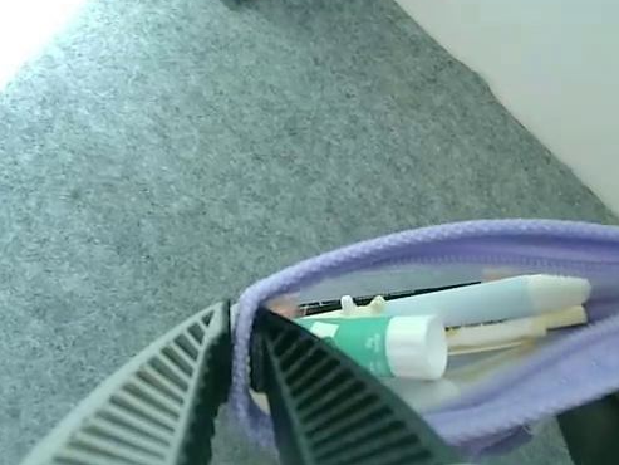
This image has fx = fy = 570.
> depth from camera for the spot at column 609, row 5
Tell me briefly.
About 41.2 centimetres from the camera.
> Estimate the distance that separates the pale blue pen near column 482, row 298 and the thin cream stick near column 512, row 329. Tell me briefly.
~1.0 centimetres
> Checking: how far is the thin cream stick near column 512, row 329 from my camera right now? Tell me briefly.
About 13.9 centimetres from the camera.
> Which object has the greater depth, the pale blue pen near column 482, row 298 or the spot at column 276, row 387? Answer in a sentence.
I'd go with the pale blue pen near column 482, row 298.
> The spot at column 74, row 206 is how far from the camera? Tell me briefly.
Maybe 30.6 centimetres.
